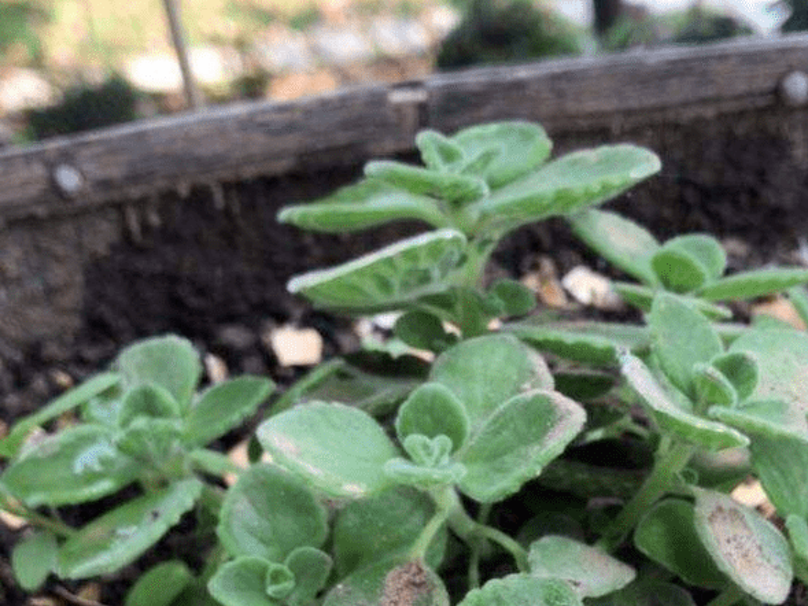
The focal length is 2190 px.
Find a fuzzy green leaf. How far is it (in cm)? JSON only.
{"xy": [564, 187], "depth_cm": 37.3}
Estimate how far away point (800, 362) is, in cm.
36.9
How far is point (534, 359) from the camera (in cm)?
36.8
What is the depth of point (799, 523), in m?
0.359
